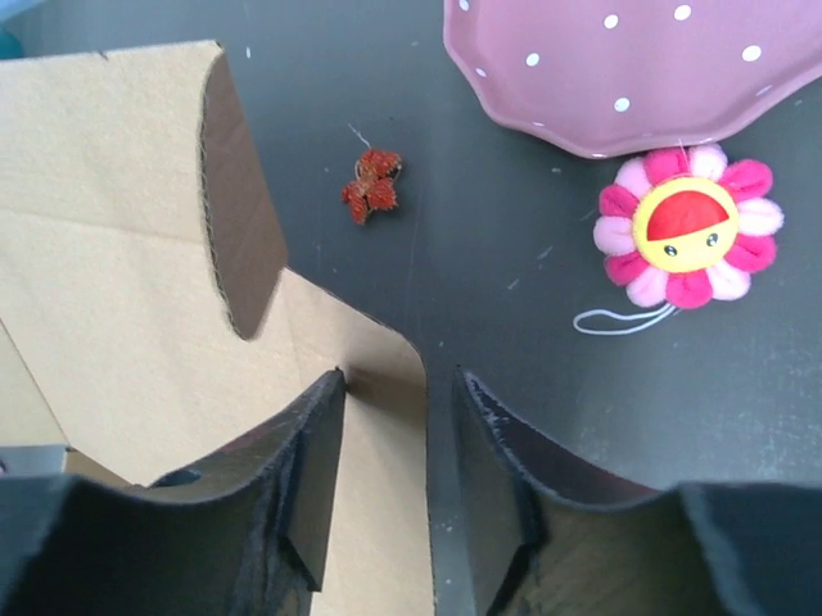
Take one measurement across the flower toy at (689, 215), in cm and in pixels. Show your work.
Actual span ≈ 7.2 cm
Edges: (670, 314), (704, 145)
Span in the image = √((704 - 670)² + (314 - 145)²) = 172 px
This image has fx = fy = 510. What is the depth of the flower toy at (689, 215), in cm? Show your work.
Distance = focal length · actual span / span in the image = 510 · 7.2 / 172 = 21.3 cm
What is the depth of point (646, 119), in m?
0.22
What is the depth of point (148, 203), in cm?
16.8
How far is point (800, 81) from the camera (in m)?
0.19
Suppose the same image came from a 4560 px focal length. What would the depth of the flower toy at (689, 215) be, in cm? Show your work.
Distance = focal length · actual span / span in the image = 4560 · 7.2 / 172 = 190.9 cm
